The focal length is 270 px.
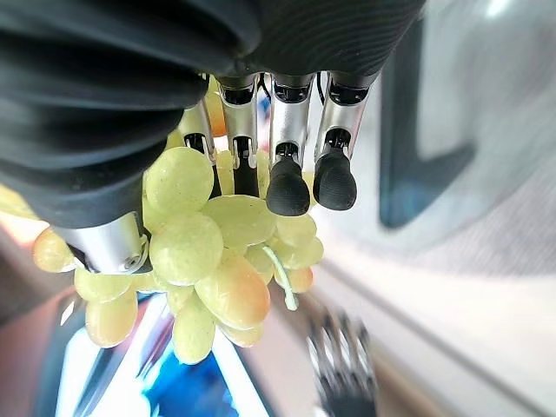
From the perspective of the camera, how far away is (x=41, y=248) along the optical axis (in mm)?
115

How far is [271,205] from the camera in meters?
0.106

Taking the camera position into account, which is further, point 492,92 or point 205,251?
point 492,92

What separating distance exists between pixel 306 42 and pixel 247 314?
8.5cm

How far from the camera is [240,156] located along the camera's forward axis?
139 mm

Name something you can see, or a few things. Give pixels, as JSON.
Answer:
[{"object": "grapes", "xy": [208, 242]}]

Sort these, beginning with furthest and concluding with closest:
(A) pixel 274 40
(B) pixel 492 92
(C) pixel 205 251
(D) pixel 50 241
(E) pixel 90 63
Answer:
1. (B) pixel 492 92
2. (D) pixel 50 241
3. (C) pixel 205 251
4. (A) pixel 274 40
5. (E) pixel 90 63

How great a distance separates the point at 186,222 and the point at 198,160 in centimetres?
2.8

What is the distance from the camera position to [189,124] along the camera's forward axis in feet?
0.387

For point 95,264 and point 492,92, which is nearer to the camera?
point 95,264

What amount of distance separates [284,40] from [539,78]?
38.3cm

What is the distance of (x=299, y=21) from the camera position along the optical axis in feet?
0.197

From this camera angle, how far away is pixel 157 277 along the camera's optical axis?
0.318 ft

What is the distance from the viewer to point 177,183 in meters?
0.101

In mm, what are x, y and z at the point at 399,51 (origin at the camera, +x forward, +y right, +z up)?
(390, 189, 241)

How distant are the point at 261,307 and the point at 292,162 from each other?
66mm

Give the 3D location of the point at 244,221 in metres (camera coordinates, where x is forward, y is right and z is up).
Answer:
(0.111, -0.008, 0.001)

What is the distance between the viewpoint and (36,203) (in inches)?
2.14
